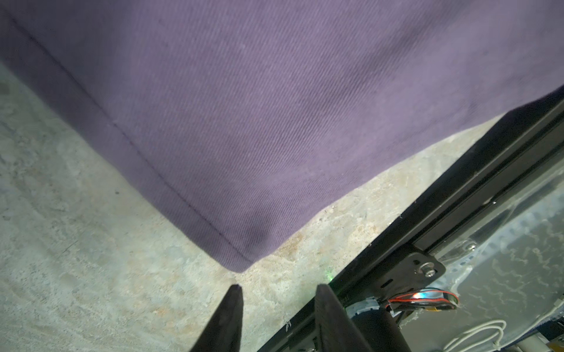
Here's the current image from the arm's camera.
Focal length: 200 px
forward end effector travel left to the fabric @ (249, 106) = 42mm
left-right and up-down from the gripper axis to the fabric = left by 15mm; up by 73mm
